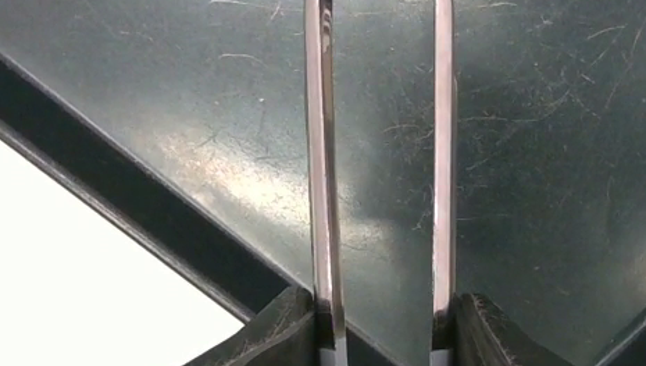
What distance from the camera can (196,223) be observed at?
24.6 centimetres

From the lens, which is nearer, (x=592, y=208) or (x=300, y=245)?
(x=592, y=208)

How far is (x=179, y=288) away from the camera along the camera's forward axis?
26.1cm

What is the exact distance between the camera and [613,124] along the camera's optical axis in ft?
0.71

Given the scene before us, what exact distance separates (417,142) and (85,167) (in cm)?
12.4

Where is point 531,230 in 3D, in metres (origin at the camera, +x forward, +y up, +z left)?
(0.230, -0.019, -0.083)

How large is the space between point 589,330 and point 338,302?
0.497ft

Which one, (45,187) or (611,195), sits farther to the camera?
(45,187)

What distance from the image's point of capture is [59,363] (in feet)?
0.92

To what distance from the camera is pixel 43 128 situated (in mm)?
238

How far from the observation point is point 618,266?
0.23m

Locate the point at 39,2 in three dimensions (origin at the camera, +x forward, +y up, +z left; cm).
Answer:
(24.3, 6.7, 10.4)

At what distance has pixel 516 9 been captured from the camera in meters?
0.21

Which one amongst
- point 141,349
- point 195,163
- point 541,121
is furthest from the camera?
point 141,349

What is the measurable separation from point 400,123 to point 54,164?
127 mm

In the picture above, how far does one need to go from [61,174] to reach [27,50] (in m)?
0.05

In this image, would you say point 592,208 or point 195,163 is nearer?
point 592,208

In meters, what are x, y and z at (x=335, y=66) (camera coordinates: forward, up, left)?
(0.230, 0.043, -0.006)

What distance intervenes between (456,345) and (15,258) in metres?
0.23

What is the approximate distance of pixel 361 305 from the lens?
24.9 centimetres

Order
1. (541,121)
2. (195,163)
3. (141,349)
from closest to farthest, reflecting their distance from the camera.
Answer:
(541,121) < (195,163) < (141,349)

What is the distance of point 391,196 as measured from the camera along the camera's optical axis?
0.777 ft

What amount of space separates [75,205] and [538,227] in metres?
0.19
